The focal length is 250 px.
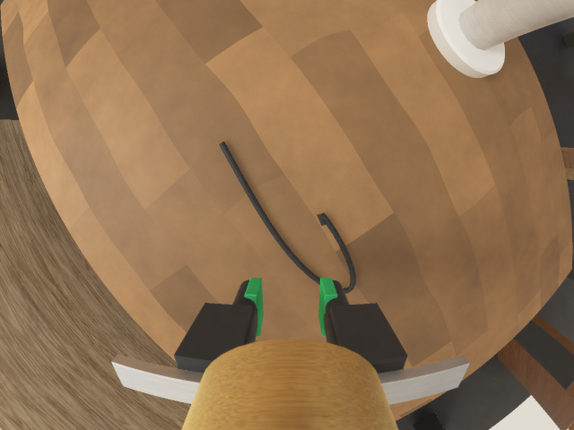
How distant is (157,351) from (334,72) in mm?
688

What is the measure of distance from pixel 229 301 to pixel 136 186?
5.17 inches

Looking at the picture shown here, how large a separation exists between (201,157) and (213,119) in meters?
0.031

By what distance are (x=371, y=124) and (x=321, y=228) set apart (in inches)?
3.69

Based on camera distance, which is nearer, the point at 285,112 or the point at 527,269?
the point at 285,112

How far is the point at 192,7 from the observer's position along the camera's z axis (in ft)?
0.514

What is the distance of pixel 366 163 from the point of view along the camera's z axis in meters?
0.190

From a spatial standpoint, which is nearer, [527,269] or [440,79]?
[440,79]

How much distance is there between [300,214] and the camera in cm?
19.8

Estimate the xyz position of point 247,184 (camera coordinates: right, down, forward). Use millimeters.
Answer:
(-30, -23, 189)

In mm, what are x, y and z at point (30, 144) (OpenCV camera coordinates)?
(-298, -82, 176)

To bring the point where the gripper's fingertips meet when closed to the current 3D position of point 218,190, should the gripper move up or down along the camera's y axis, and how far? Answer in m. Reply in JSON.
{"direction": "up", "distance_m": 0.068}

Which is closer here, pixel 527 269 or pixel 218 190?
pixel 218 190

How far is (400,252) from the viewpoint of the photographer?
0.680 feet

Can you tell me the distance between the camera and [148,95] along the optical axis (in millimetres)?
174

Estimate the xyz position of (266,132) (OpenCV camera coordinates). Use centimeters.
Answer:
(-1.5, -6.3, 18.4)

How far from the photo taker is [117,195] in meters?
0.192

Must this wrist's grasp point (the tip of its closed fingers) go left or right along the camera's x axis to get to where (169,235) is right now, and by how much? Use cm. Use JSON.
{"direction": "left", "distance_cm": 10.4}

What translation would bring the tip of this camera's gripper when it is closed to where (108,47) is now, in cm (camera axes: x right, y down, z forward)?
(-17.2, -20.8, 2.0)

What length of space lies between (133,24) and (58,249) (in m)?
0.534

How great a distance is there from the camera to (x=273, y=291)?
0.213 metres

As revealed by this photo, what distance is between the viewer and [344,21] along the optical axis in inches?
6.42

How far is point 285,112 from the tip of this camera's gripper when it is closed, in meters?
0.132

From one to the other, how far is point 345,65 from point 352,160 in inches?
3.08

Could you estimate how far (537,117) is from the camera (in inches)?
6.94
